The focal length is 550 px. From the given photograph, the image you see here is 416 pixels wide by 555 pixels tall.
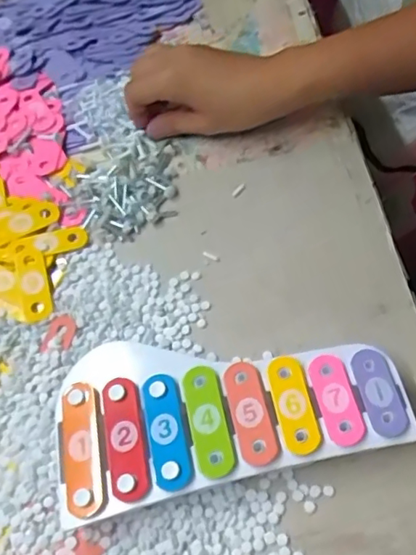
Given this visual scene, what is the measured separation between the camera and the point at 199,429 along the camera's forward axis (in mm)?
347

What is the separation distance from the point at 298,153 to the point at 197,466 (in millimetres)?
290

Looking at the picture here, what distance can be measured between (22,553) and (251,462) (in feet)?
0.526

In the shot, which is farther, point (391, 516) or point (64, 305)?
point (64, 305)

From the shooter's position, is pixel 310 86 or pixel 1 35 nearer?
pixel 310 86

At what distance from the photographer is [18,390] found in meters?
0.419

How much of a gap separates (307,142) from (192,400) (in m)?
0.267

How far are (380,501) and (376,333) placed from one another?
0.390ft

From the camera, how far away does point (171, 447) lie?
1.133 ft

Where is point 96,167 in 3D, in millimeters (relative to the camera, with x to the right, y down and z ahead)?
(-101, -100, 519)

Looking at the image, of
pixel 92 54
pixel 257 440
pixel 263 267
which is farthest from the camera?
pixel 92 54

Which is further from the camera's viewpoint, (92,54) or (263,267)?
(92,54)

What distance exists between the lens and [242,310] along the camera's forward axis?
1.400 feet

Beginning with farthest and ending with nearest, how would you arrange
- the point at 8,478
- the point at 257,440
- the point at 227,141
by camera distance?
the point at 227,141, the point at 8,478, the point at 257,440

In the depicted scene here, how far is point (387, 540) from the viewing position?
12.98 inches

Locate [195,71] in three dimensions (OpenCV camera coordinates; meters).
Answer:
(-0.009, -0.171, 0.465)

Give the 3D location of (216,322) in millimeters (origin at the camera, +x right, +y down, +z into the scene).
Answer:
(7, 35, 423)

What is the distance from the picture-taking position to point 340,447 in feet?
1.080

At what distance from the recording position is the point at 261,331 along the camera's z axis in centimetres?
41.4

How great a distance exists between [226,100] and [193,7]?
0.222 metres

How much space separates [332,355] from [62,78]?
41.0 centimetres

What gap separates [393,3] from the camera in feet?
2.487

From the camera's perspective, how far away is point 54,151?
1.734 feet
